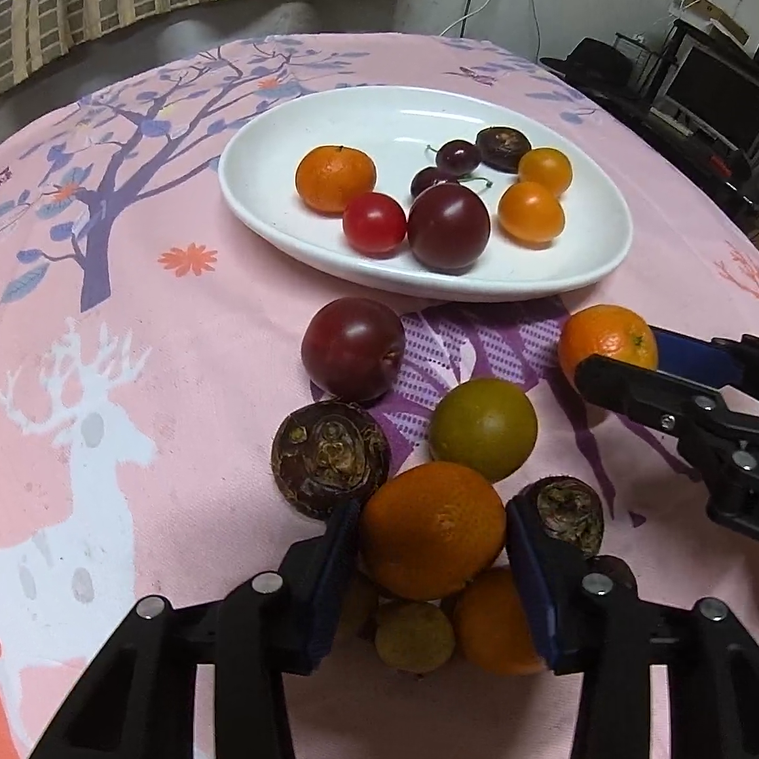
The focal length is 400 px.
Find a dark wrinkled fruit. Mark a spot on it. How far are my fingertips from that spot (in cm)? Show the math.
Where the fingertips would meet: pixel (430, 514), depth: about 13.1 cm
Dark wrinkled fruit: pixel (329, 454), depth: about 12.7 cm
Forward = object depth - fingertip depth = 12.7 - 13.1 = -0.4 cm
Right of the fingertips: about -3.2 cm
Down from the fingertips: about -2.0 cm
Total distance = sqrt(forward^2 + right^2 + down^2) = sqrt((-0.4)^2 + (-3.2)^2 + (-2.0)^2) = 3.8 cm
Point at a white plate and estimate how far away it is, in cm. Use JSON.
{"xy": [391, 124], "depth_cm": 25.9}
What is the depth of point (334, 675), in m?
0.110
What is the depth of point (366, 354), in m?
0.137
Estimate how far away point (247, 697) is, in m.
0.046
